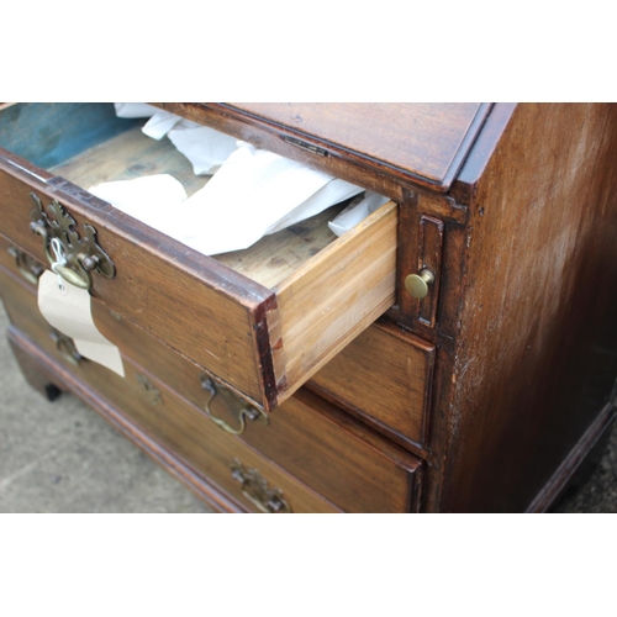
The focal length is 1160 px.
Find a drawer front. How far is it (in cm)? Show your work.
Position in the image: (383, 380)
Edges: (341, 352), (427, 410)
Size in pixels = sqrt((427 - 341)^2 + (410 - 352)^2) = 104 px
True size: about 13.7 cm
Depth = focal length * true size / size in pixels = 1160 * 13.7 / 104 = 152.8 cm
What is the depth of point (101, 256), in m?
1.386
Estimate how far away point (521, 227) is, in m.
1.394
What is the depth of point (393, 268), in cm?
139.2
